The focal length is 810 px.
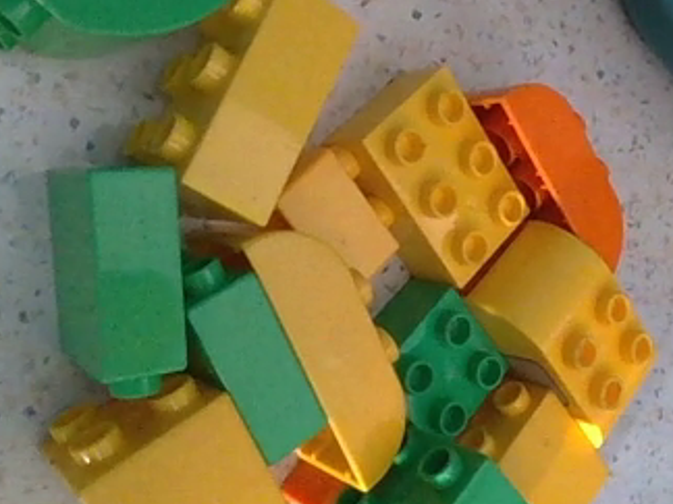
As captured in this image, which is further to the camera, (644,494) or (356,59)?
(644,494)

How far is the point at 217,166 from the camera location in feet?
0.52

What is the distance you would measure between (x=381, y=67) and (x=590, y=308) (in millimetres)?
83

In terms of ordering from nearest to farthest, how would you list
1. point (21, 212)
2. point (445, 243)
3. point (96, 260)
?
point (96, 260)
point (21, 212)
point (445, 243)

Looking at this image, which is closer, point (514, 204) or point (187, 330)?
point (187, 330)

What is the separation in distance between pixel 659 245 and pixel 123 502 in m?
0.20

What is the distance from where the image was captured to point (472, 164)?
0.655 ft

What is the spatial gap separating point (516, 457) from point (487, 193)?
2.70 inches

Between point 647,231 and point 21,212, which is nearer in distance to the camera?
point 21,212

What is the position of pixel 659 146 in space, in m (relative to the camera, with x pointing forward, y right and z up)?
(0.272, 0.114, 0.038)

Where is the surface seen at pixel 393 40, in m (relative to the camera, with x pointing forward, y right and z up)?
(0.213, 0.015, 0.056)

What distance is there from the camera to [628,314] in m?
0.21

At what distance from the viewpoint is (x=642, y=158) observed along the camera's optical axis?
0.879 ft

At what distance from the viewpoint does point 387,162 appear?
19.2 cm

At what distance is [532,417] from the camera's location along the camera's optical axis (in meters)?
0.21

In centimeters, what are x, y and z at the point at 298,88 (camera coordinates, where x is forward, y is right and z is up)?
(16.6, -0.7, 3.3)

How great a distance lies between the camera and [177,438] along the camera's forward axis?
0.16 meters

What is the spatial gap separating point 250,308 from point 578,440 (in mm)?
105

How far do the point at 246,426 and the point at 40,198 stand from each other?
0.06 m

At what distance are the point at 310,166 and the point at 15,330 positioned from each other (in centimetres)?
6.9

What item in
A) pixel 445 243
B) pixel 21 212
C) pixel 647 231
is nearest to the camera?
pixel 21 212

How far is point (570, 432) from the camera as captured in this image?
0.698 feet

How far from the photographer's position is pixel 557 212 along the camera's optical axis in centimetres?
20.9
